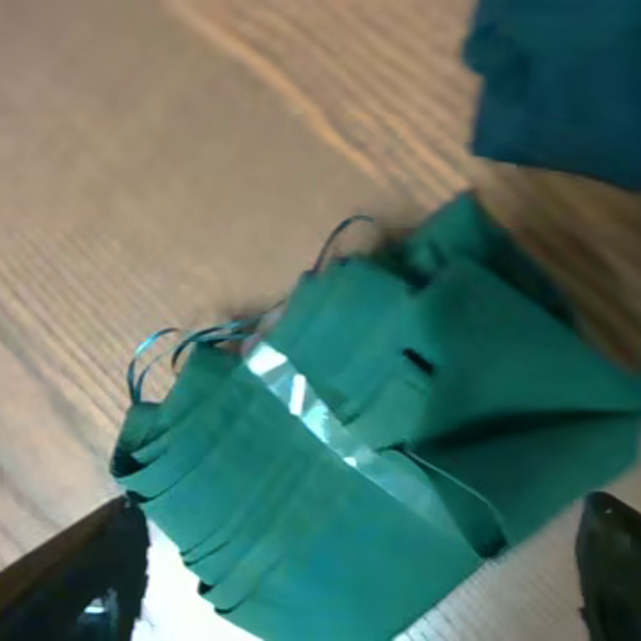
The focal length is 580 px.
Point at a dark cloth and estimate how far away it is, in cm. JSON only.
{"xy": [597, 64], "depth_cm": 21.6}
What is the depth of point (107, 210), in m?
0.303
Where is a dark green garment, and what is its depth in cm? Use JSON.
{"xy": [426, 337], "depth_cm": 20.2}
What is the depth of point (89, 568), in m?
0.076
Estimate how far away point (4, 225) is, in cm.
31.6
